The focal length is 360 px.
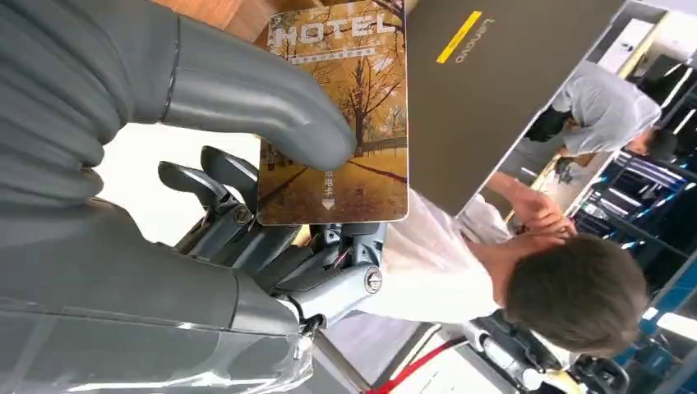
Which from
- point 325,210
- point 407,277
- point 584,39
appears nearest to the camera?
point 325,210

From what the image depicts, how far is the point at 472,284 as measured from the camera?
0.606 metres

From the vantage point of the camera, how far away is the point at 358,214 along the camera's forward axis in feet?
0.400

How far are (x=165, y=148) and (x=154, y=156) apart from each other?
0.048 feet

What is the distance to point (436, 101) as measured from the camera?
0.412m

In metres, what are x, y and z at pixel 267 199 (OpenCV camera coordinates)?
(-0.030, 0.000, 0.131)

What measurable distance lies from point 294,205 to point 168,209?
14.12 inches

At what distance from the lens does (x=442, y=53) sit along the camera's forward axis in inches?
17.06

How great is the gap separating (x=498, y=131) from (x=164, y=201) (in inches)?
14.87

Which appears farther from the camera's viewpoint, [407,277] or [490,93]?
[407,277]

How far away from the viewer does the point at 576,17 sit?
0.349 metres

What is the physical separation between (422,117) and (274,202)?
322 mm

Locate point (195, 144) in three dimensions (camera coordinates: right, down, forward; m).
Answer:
(-0.175, -0.063, 0.404)

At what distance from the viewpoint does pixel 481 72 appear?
1.285ft

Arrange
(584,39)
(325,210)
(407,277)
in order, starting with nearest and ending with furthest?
(325,210), (584,39), (407,277)

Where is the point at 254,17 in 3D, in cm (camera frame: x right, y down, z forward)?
(-7.7, -14.8, 28.6)

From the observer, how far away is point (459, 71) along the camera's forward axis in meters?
0.409

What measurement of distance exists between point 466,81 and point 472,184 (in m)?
0.129

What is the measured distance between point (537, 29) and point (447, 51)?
3.90 inches

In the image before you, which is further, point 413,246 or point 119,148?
point 413,246

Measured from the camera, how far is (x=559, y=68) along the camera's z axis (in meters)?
0.341

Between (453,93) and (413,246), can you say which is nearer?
(453,93)

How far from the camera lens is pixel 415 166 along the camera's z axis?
0.396 m
